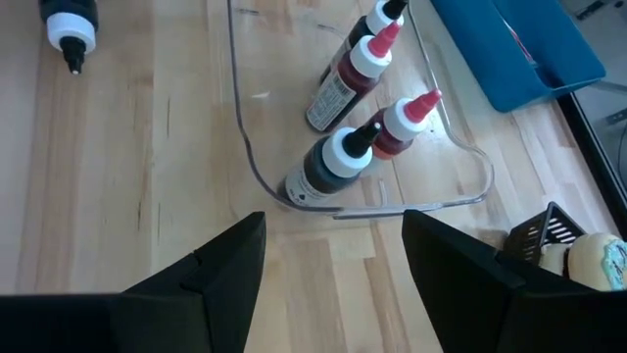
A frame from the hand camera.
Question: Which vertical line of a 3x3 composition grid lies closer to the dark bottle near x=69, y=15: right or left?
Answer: left

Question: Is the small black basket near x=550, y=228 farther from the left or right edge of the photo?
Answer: left

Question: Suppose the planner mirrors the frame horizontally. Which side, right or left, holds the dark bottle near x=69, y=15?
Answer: right

